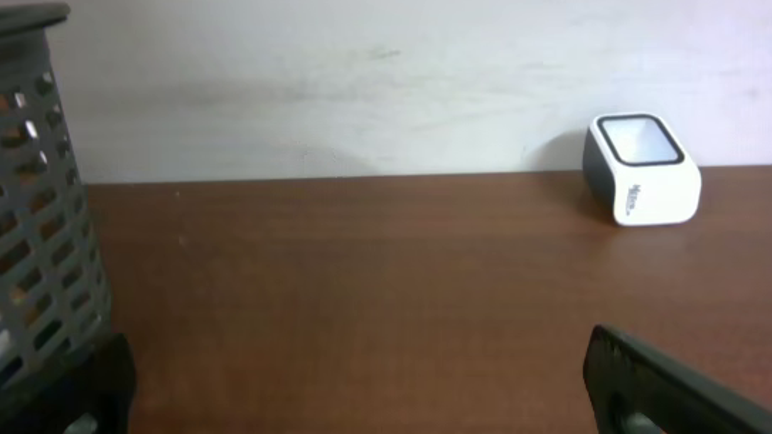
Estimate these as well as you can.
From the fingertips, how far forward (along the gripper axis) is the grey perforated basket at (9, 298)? Still 0.157 meters.
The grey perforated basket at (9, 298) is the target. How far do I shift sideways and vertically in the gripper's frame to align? The gripper should go 0.222 meters left and 0.114 meters down.
